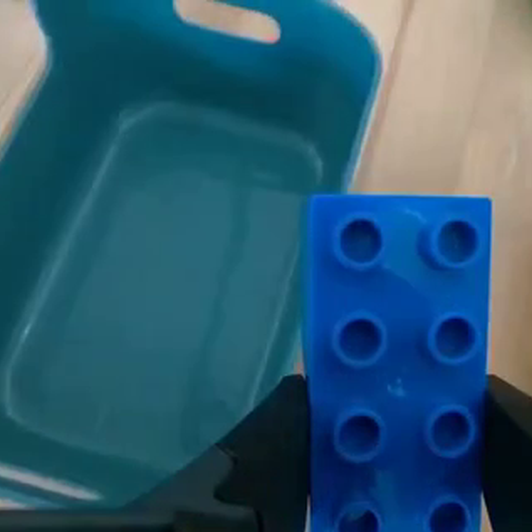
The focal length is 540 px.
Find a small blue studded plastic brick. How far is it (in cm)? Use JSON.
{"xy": [398, 249], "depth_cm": 9.1}
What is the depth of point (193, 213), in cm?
26.6
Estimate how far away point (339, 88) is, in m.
0.237
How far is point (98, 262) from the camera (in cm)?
25.6
